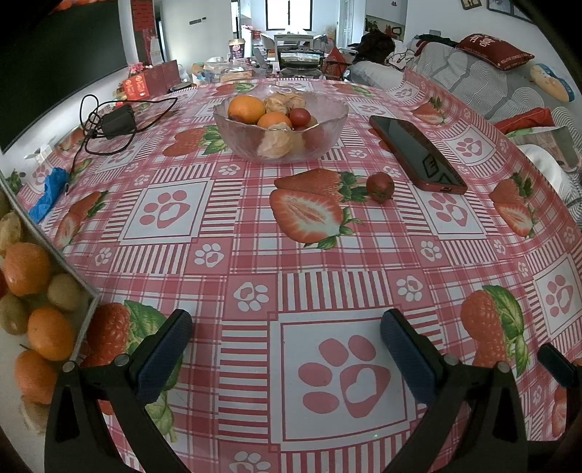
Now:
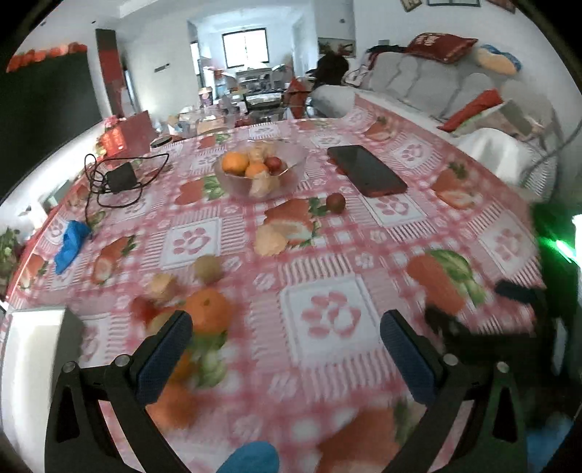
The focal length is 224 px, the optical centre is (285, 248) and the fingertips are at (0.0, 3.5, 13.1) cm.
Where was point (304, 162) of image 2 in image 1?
[341, 123]
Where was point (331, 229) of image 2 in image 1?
[369, 226]
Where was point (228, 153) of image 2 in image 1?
[241, 95]
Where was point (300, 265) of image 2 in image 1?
[313, 278]
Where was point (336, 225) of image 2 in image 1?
[376, 220]
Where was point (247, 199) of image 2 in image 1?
[255, 159]
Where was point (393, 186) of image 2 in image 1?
[450, 182]
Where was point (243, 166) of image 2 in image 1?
[257, 113]
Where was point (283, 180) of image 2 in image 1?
[308, 139]
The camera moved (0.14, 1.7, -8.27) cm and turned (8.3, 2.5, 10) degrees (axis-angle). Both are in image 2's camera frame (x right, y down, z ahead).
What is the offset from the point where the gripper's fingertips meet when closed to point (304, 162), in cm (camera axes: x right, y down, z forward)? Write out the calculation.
Match in image 1: (341, 123)
Lens distortion: too large to triangulate
Depth by eye ≈ 26.6 cm
Right of the camera ≈ 2.4 cm
Down from the camera ≈ -10.7 cm
From the fingertips = (right, down, depth) − fingertips = (2.4, -10.7, 26.6) − (0.0, 3.5, 13.1) = (2.4, -14.2, 13.5) cm
Between the fingers? no
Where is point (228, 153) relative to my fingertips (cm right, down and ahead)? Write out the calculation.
Match in image 1: (241, 95)
Lens distortion: too large to triangulate
Depth by eye ≈ 28.2 cm
Right of the camera ≈ -7.8 cm
Down from the camera ≈ -13.0 cm
From the fingertips = (right, down, depth) − fingertips = (-7.8, -13.0, 28.2) − (0.0, 3.5, 13.1) = (-7.8, -16.5, 15.1) cm
Between the fingers? no
